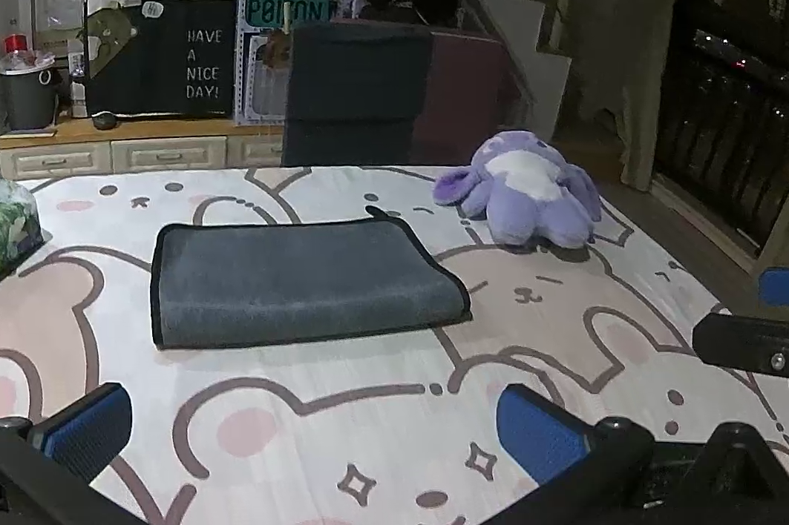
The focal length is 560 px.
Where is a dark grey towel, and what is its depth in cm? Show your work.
Pixel: (301, 281)
Endpoints: (150, 290), (444, 266)
Size in pixels = sqrt((444 - 150)^2 + (290 - 266)^2) = 295 px
True size ≈ 30.3 cm
Distance = focal length * true size / size in pixels = 560 * 30.3 / 295 = 57.5 cm
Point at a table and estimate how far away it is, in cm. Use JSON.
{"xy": [315, 460], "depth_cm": 39.0}
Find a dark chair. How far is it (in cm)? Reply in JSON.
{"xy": [353, 96], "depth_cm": 138.4}
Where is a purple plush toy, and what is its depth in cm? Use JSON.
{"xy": [524, 193], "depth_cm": 65.4}
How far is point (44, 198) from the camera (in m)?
0.661
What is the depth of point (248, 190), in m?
0.721
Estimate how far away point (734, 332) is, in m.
0.156
